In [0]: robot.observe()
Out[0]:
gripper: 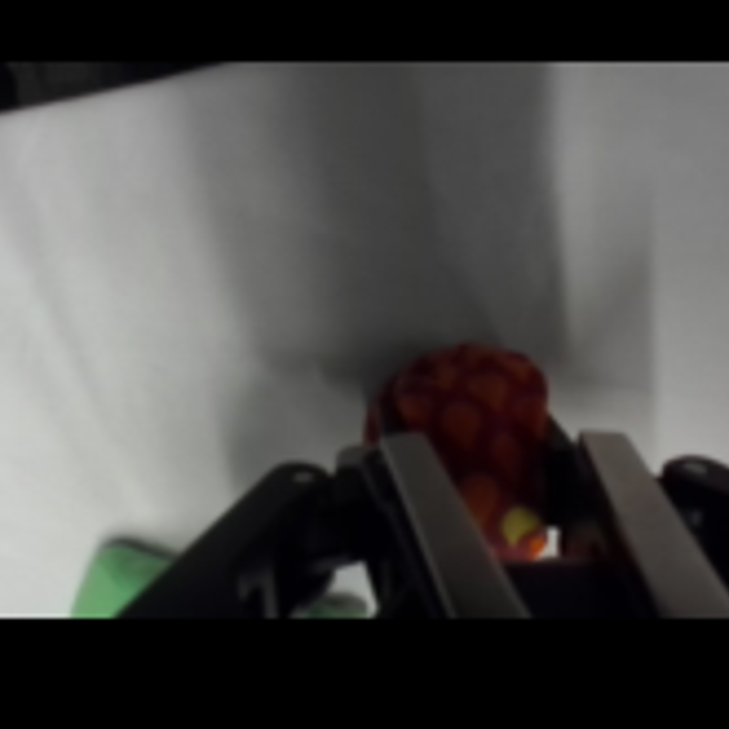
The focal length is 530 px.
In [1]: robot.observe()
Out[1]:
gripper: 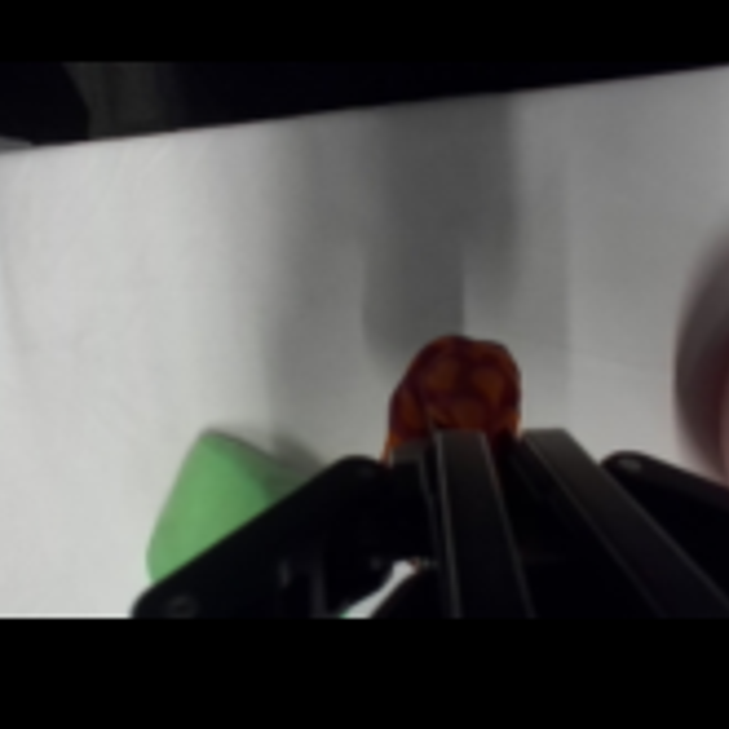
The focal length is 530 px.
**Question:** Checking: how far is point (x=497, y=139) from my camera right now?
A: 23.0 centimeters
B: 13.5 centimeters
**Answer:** A: 23.0 centimeters

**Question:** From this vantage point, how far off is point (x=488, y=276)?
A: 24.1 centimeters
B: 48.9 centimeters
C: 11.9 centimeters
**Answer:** A: 24.1 centimeters

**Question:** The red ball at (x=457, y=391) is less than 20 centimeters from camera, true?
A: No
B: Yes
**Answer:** B: Yes

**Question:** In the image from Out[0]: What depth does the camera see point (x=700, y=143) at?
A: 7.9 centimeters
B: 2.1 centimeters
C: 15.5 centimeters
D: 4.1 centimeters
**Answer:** C: 15.5 centimeters

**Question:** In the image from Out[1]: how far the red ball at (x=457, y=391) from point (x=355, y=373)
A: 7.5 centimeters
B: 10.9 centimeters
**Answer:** B: 10.9 centimeters

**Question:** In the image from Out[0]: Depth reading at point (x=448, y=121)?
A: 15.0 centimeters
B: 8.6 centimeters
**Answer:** A: 15.0 centimeters

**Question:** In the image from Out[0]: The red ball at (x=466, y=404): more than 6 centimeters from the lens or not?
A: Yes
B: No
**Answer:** A: Yes

